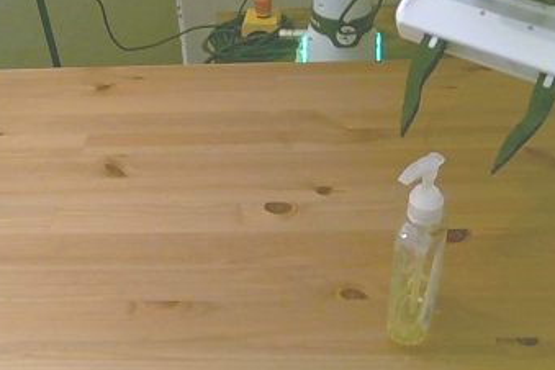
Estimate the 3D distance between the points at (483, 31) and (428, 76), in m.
0.064
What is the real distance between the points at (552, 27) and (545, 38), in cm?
1.5
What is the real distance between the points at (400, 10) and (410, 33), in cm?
2.5
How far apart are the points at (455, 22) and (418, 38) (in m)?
0.042
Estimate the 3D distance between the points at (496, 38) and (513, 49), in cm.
1.8
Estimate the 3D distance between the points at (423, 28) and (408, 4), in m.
0.030
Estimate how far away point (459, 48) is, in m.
0.625
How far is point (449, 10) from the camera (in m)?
0.613
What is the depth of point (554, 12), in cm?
58.1
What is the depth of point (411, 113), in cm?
59.0
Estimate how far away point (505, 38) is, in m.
0.585
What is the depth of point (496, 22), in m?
0.594
